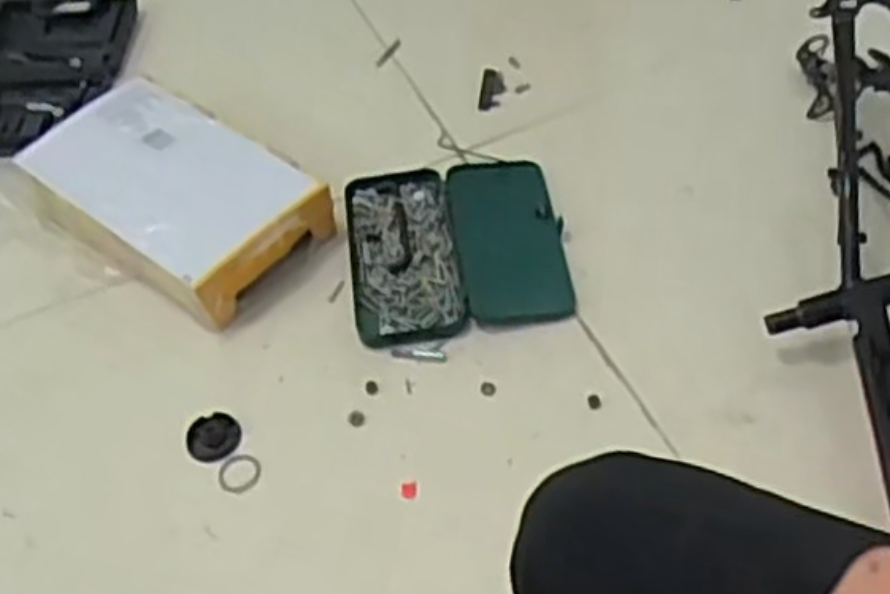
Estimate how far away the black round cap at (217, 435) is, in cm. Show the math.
Edges: (185, 437), (241, 437)
Real size ≈ 5.8 cm
Size in the image = 241 - 185 = 56 px
Focal length ≈ 1080 px
Distance = focal length · real size / size in the image = 1080 · 5.8 / 56 = 111.9 cm
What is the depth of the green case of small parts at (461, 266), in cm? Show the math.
Edges: (349, 266), (561, 236)
Real size ≈ 24.8 cm
Size in the image = √((561 - 349)² + (266 - 236)²) = 214 px
Distance = focal length · real size / size in the image = 1080 · 24.8 / 214 = 125.2 cm
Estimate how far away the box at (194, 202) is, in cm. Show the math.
Edges: (15, 158), (334, 234)
Real size ≈ 38.4 cm
Size in the image = √((334 - 15)² + (234 - 158)²) = 328 px
Distance = focal length · real size / size in the image = 1080 · 38.4 / 328 = 126.4 cm
